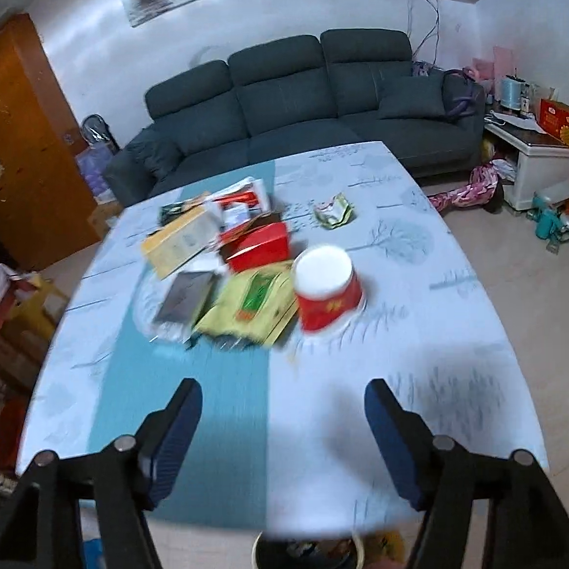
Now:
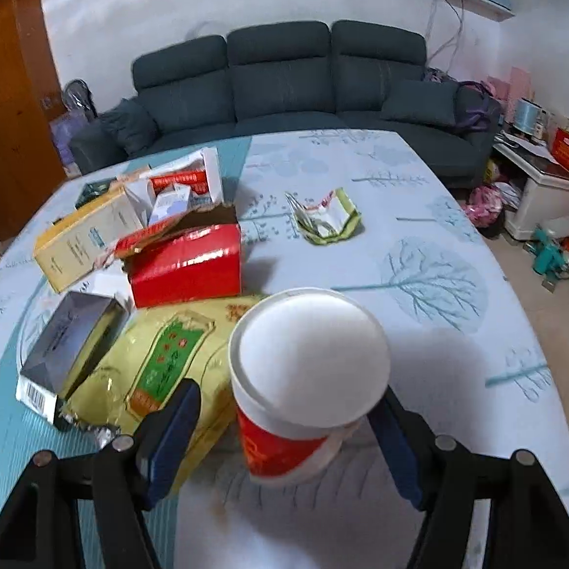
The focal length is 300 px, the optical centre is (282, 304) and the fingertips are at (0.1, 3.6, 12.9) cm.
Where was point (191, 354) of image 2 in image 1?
[269, 287]
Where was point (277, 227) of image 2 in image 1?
[304, 222]
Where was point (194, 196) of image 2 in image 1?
[249, 208]
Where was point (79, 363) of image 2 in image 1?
[199, 306]
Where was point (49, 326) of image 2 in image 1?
[171, 292]
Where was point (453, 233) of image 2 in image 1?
[414, 210]
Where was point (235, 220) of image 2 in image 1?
[280, 220]
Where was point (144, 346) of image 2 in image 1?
[240, 289]
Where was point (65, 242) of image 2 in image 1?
[166, 245]
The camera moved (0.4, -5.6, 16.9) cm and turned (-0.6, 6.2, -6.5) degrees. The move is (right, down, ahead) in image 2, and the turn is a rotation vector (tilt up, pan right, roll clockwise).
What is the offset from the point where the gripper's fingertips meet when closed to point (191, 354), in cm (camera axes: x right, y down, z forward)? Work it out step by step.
Match in image 1: (269, 287)
Lens distortion: small
Without the rotation = (269, 287) rotated by (0.6, -6.2, 6.5) degrees = (238, 280)
Disparity in y = 280 − 354 = -74 px
Pixels from centre = 280 − 304 = -24 px
Depth = (focal length × move down − pixels from centre × move ahead) / disparity = (300 × (-5.6) − (-24) × 16.9) / (-74) = (-1680 − (-405.6)) / (-74) = -1274.4 / (-74) = 17.2 cm
Right of the camera ≈ -5.5 cm
Down from the camera ≈ 3.0 cm
Offset = (right, down, depth) − fingertips = (-5.5, 3.0, 17.2) − (0.1, 3.6, 12.9) = (-5.6, -0.6, 4.3) cm
Between the fingers? no
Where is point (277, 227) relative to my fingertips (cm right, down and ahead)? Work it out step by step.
Match in image 1: (304, 222)
Lens distortion: small
Without the rotation = (304, 222) rotated by (0.6, -6.2, 6.5) degrees = (281, 220)
Disparity in y = 220 − 227 = -7 px, too small to triangulate
Depth ≈ 26.7 cm
Right of the camera ≈ -0.5 cm
Down from the camera ≈ -7.0 cm
Offset = (right, down, depth) − fingertips = (-0.5, -7.0, 26.7) − (0.1, 3.6, 12.9) = (-0.6, -10.6, 13.8) cm
Between the fingers? no
